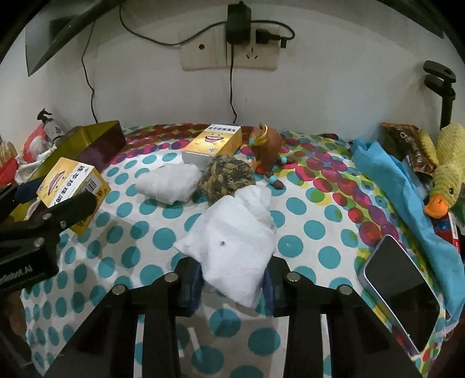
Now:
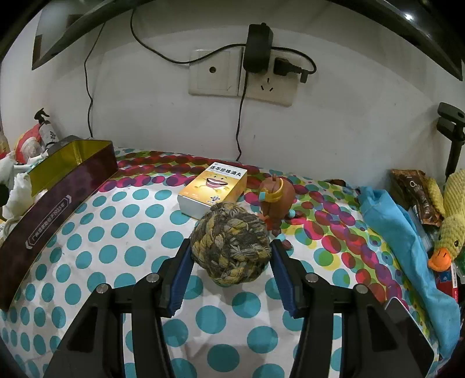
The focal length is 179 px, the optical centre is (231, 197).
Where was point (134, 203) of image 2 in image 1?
[144, 167]
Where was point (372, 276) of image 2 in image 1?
[365, 215]
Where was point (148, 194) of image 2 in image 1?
[156, 159]
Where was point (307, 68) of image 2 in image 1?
[286, 35]
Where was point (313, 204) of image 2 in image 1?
[305, 153]
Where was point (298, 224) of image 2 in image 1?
[290, 168]
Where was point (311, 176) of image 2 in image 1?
[303, 131]
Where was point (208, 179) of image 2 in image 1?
[206, 137]
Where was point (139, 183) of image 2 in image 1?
[147, 151]
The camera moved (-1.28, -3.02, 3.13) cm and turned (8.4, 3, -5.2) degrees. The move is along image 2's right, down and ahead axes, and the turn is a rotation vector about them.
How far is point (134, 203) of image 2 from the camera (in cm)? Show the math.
Same point in image 1: (144, 167)
Lens distortion: too large to triangulate
Depth by eye ~ 21.4 cm
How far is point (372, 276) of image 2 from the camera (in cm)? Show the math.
Same point in image 1: (365, 215)
Lens distortion: too large to triangulate
Depth by eye ~ 14.5 cm
